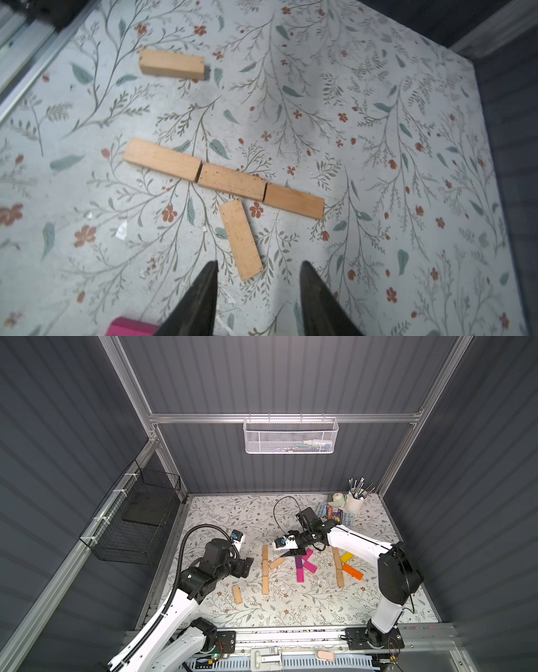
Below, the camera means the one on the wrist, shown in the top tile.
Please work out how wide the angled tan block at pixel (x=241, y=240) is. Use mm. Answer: approx. 25 millimetres
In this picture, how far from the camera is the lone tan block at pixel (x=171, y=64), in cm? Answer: approx. 24.0 centimetres
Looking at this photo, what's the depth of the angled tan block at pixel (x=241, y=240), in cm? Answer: approx. 20.1 centimetres
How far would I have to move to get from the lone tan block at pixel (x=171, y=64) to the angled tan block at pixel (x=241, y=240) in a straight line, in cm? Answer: approx. 21.8 centimetres
